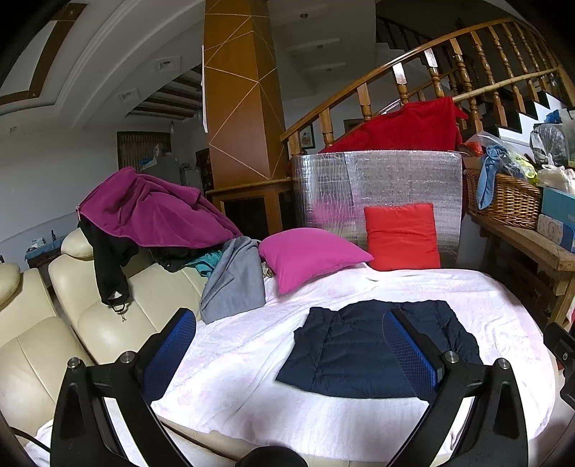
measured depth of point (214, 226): 0.904 meters
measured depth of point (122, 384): 0.051 meters
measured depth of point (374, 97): 3.372 meters
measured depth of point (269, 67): 1.066 meters
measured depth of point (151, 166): 3.484 meters
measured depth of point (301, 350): 0.486 meters
